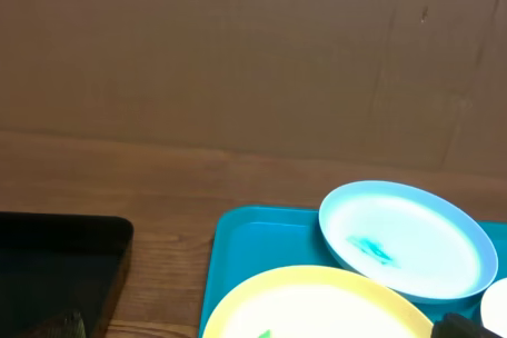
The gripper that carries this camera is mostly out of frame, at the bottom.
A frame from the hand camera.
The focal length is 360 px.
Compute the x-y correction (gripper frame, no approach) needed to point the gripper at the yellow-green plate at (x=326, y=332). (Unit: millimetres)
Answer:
right 54 millimetres; down 156 millimetres
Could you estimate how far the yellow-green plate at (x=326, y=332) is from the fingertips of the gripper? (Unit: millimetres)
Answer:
222 millimetres
